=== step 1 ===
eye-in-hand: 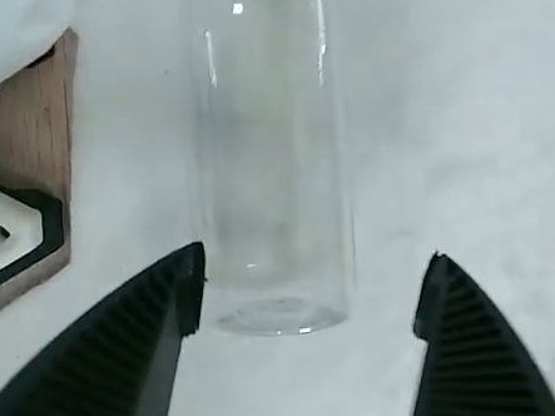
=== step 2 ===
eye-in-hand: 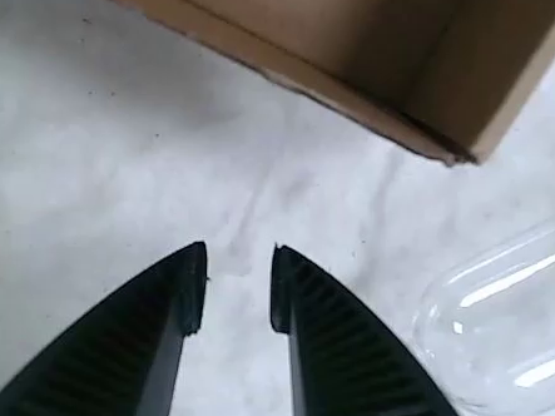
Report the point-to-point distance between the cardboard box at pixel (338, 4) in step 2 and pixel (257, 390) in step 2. 12.0 cm
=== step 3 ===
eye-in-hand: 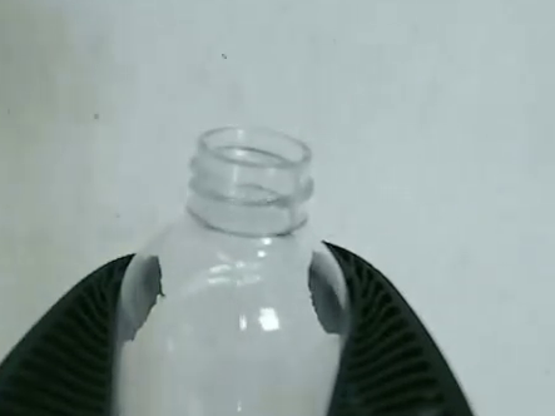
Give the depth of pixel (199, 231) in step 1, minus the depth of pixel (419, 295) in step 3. -8.7 cm
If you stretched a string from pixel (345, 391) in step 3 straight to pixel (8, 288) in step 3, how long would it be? 17.3 cm
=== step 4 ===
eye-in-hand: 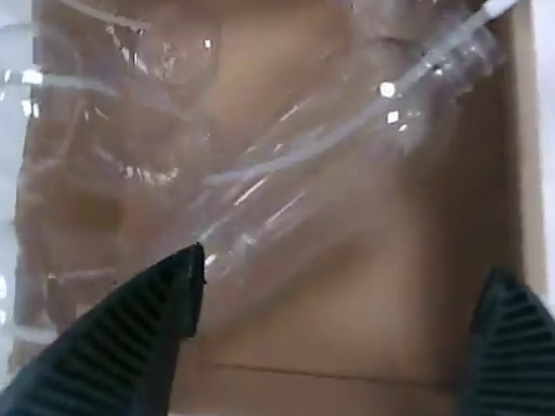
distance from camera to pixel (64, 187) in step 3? 21.4 cm
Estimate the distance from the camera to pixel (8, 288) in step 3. 21.8 cm
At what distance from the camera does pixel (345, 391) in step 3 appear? 9.1 cm
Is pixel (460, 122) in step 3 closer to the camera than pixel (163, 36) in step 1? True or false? false
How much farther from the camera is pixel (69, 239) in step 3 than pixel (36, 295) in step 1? 5.7 cm
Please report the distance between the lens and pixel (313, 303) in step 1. 17.7 cm
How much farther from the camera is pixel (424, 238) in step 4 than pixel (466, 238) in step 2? 2.8 cm
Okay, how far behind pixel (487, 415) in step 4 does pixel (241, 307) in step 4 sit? 12.5 cm
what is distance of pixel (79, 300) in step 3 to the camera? 10.6 cm
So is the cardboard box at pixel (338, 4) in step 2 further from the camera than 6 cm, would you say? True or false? true
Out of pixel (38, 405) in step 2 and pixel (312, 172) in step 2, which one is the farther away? pixel (312, 172) in step 2
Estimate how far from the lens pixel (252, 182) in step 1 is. 17.1 cm
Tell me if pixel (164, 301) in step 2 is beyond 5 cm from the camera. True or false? true
